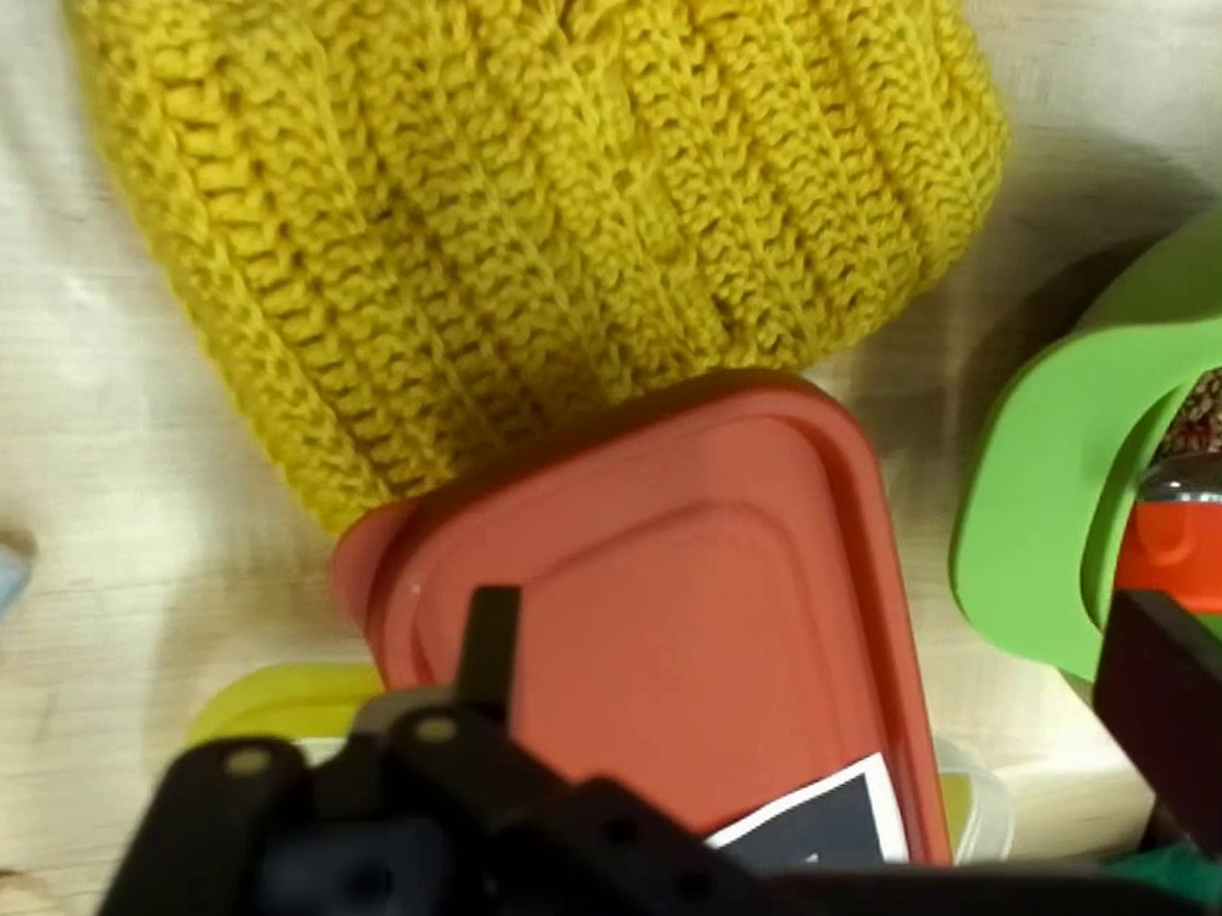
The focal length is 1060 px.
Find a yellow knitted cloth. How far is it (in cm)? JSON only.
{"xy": [505, 207], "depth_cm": 22.2}
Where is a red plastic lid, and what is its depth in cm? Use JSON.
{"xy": [691, 535], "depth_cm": 22.7}
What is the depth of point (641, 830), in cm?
9.2
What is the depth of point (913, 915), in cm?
9.1
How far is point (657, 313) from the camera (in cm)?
25.7
